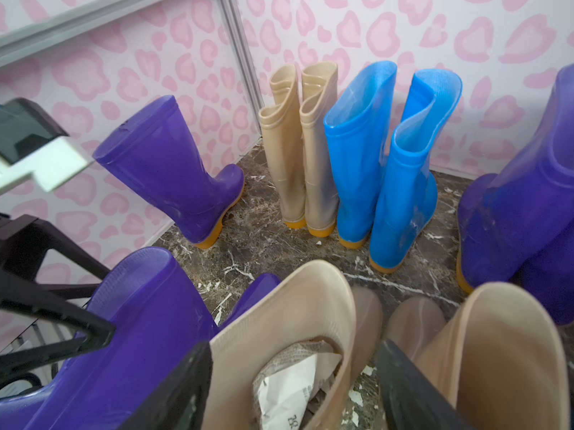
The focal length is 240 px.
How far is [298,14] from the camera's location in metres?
0.555

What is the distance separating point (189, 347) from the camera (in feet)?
0.805

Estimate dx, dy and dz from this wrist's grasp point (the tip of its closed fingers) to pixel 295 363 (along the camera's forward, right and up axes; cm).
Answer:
(10.3, 0.5, -6.4)

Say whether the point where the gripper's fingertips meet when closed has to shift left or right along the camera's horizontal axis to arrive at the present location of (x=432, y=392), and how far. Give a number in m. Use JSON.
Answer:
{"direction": "right", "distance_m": 0.038}

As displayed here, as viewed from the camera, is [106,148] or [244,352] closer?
[244,352]

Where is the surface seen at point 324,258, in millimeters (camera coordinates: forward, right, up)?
(481, 75, -82)

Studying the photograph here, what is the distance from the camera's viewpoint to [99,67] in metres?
0.489

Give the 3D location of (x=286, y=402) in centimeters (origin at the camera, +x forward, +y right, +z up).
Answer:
(18.0, 0.0, -13.2)

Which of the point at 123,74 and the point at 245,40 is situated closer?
the point at 123,74

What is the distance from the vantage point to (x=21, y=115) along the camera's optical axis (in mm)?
140

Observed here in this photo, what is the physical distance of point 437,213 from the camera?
488mm

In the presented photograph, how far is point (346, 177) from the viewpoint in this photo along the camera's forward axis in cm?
32.9

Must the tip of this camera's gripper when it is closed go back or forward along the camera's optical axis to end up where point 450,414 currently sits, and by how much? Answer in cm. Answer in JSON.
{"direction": "back", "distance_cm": 3.5}

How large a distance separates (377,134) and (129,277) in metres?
0.314

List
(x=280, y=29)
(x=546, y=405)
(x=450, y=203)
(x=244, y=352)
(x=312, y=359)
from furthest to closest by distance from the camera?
(x=280, y=29)
(x=450, y=203)
(x=312, y=359)
(x=244, y=352)
(x=546, y=405)

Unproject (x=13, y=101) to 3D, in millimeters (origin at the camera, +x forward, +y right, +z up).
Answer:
(140, -155, 60)

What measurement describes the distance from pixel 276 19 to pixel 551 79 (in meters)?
0.557

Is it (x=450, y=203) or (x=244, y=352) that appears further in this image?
(x=450, y=203)

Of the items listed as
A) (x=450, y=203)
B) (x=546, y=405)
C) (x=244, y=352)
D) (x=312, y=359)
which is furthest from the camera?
(x=450, y=203)

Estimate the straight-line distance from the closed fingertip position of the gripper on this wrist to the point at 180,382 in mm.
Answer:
41

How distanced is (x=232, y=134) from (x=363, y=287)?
0.624m

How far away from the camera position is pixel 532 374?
0.404 ft

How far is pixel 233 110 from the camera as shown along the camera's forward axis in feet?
2.518

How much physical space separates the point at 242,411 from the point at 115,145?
1.203ft

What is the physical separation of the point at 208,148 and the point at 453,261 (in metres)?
0.681

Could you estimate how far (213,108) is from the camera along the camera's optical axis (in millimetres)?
715

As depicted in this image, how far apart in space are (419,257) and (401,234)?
0.142 m
